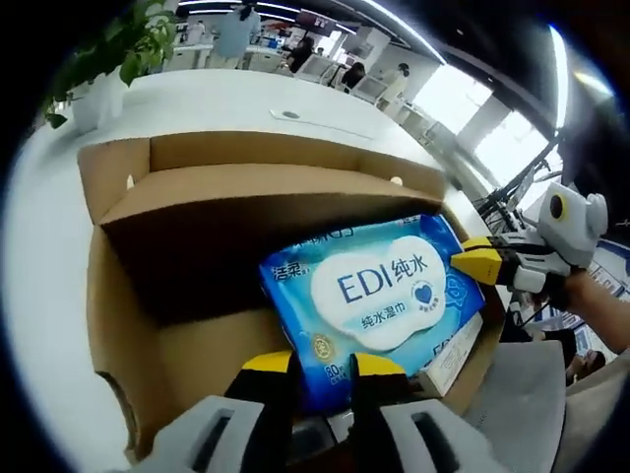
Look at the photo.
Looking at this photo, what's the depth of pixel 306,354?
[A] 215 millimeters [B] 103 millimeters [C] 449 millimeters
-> [B] 103 millimeters
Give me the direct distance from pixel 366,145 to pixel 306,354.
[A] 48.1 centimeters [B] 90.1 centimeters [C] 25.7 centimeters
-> [A] 48.1 centimeters
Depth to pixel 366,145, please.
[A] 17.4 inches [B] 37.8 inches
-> [A] 17.4 inches
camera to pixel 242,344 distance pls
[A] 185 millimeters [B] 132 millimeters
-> [B] 132 millimeters
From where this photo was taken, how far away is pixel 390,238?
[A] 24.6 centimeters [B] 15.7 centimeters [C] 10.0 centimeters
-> [B] 15.7 centimeters
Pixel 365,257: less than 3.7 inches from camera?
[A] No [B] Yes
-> [A] No
